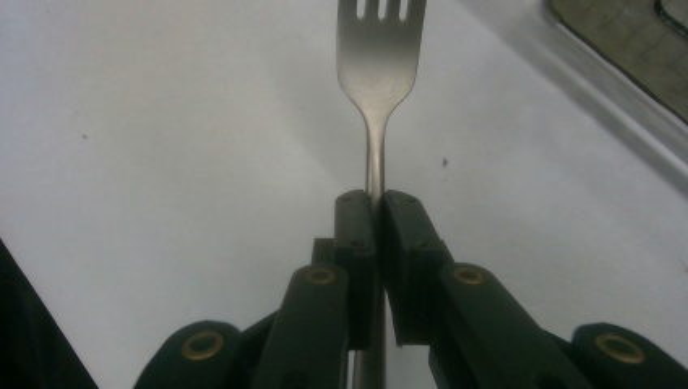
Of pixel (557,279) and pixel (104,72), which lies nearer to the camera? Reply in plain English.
That would be pixel (557,279).
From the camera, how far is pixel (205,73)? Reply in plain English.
Estimated at 6.8 in.
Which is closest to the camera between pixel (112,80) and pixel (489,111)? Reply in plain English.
Pretty sure it's pixel (489,111).
